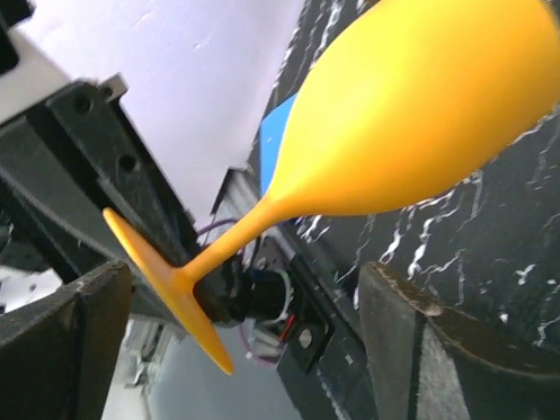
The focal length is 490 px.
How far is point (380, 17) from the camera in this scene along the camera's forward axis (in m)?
0.181

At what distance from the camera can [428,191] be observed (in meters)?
0.185

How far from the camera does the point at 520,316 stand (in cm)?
34.0

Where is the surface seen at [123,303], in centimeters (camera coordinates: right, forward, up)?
(-4.6, 14.2, -2.7)

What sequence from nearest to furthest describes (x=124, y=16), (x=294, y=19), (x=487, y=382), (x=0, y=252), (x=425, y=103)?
(x=487, y=382)
(x=425, y=103)
(x=0, y=252)
(x=124, y=16)
(x=294, y=19)

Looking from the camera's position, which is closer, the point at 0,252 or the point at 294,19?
the point at 0,252

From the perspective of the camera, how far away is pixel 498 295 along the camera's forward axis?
35.7 cm

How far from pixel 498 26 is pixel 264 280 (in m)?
0.441

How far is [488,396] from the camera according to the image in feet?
0.215

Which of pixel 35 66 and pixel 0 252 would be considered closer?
pixel 35 66

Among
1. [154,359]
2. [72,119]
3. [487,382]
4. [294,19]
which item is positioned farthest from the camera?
[154,359]

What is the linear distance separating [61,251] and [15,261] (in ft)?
0.497

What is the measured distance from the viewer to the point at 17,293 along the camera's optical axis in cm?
50.1

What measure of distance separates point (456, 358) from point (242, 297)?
0.479m

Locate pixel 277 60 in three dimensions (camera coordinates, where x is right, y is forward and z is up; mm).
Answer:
(-4, 752, 230)

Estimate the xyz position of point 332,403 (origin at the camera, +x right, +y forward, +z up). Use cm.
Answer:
(5.4, 49.8, -19.8)

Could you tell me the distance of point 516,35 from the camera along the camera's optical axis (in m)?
0.164

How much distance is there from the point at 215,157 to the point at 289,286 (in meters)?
0.313

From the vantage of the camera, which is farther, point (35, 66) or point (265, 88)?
point (265, 88)

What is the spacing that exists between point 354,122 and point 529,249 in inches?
9.25

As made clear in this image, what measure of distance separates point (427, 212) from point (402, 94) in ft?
0.936

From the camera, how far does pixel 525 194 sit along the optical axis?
13.89 inches

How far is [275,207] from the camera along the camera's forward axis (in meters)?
0.184
